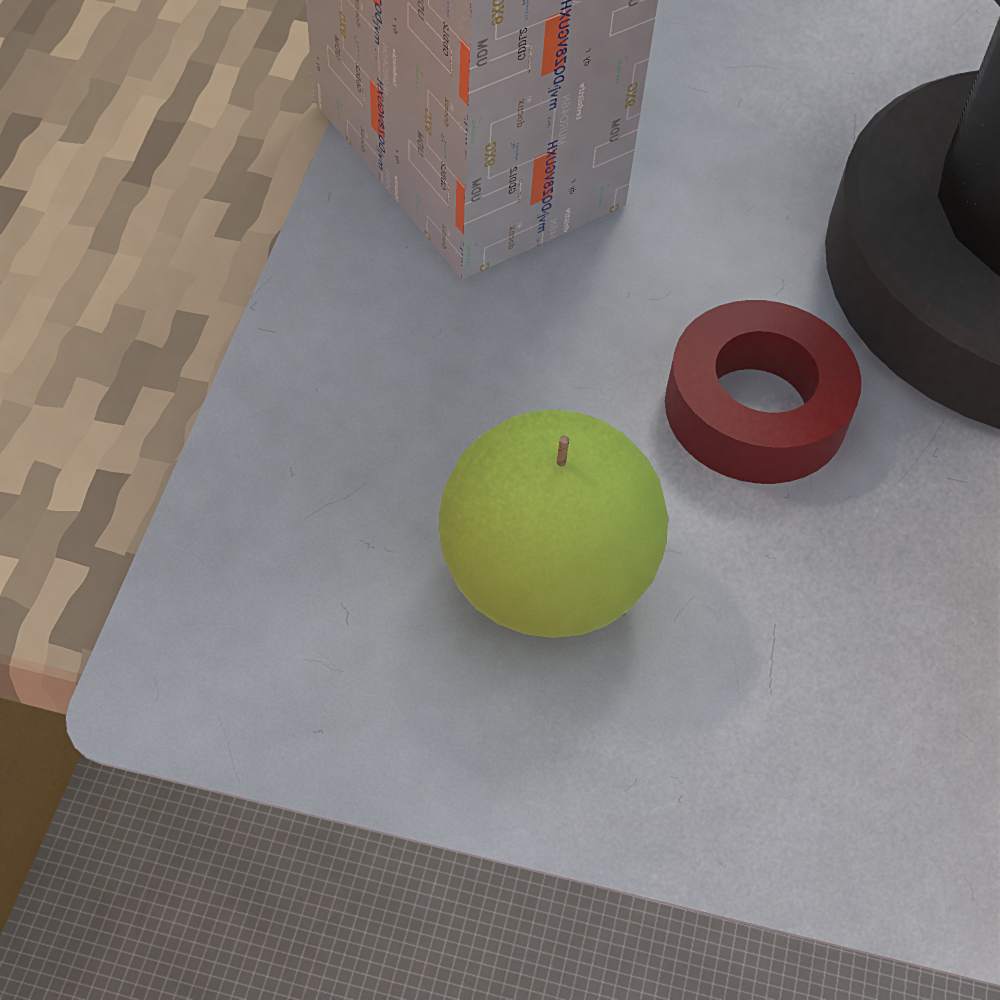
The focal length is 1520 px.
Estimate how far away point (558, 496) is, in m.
0.389
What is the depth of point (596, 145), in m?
0.492
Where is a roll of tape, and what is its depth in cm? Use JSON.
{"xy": [778, 353], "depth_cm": 48.1}
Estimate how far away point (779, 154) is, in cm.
54.6
